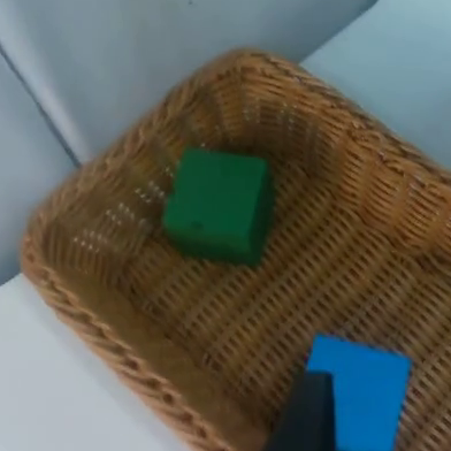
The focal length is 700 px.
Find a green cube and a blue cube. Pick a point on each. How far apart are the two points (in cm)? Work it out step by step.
Green cube: at (219, 209), depth ≈ 38.8 cm
Blue cube: at (369, 376), depth ≈ 34.2 cm
Difference across the image ≈ 11.3 cm
Depth difference = 38.8 - 34.2 = 4.6 cm
Distance = sqrt(difference across the image^2 + depth difference^2) = sqrt(11.3^2 + 4.6^2) = 12.2 cm
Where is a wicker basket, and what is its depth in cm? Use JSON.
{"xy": [390, 255], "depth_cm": 42.5}
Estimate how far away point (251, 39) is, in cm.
49.8
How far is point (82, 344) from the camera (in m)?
0.426
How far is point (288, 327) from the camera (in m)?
0.409
